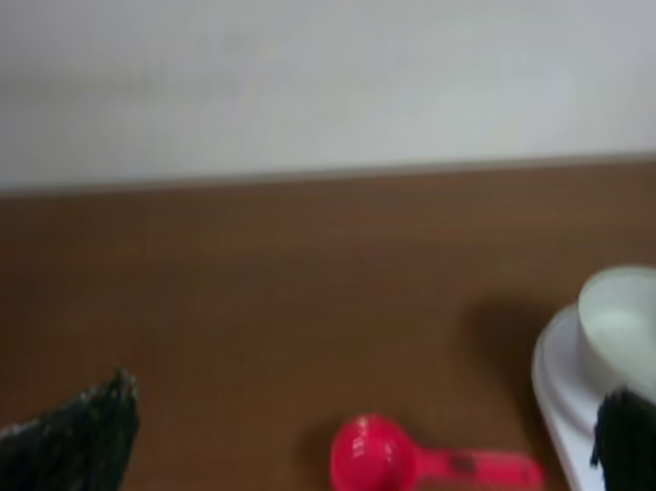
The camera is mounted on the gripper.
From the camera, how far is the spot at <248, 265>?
Approximately 52.6 cm
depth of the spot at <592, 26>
Approximately 55.2 cm
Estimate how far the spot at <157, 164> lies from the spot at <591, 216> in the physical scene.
Approximately 54.0 cm
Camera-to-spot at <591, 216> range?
Approximately 56.8 cm
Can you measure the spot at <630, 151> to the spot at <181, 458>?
Approximately 67.9 cm
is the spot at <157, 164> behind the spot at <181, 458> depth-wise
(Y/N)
Y
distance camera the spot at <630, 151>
Approximately 66.5 cm
